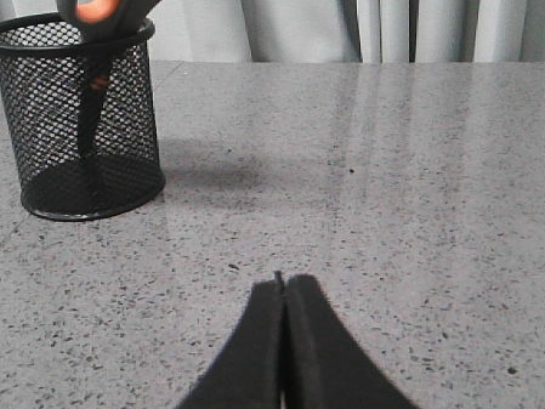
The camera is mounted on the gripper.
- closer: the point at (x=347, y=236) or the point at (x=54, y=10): the point at (x=347, y=236)
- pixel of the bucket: (x=75, y=118)
